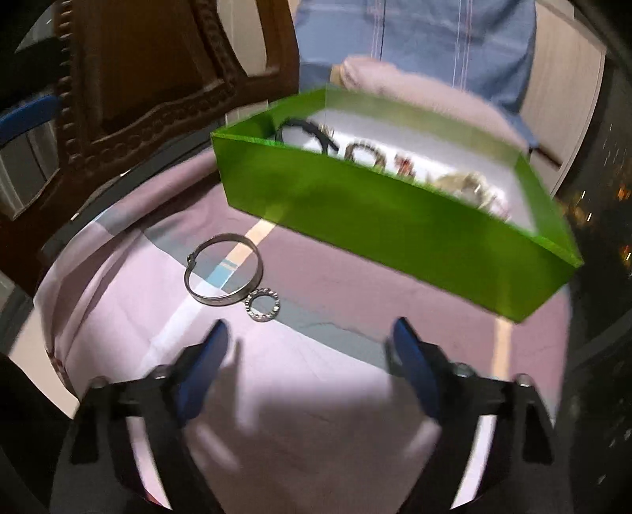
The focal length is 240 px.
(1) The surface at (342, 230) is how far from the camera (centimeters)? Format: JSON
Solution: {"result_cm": 16.4}
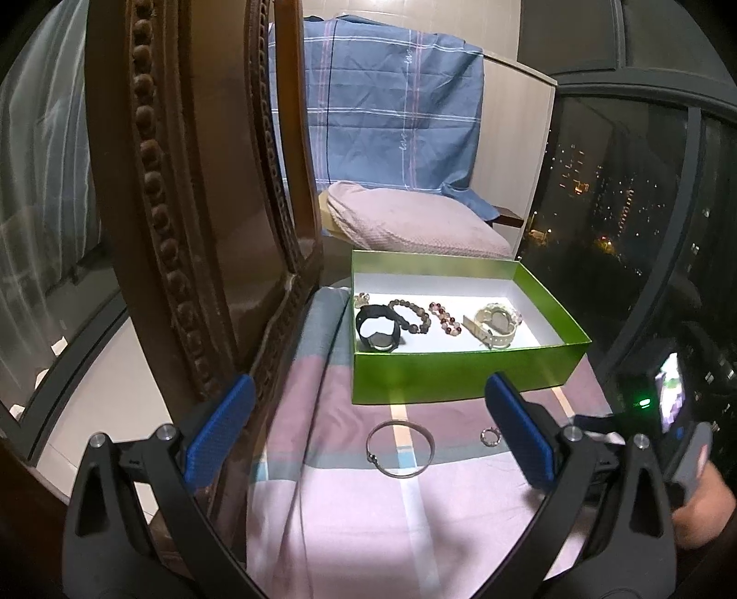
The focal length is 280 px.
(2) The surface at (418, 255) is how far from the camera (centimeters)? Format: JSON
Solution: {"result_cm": 39.9}
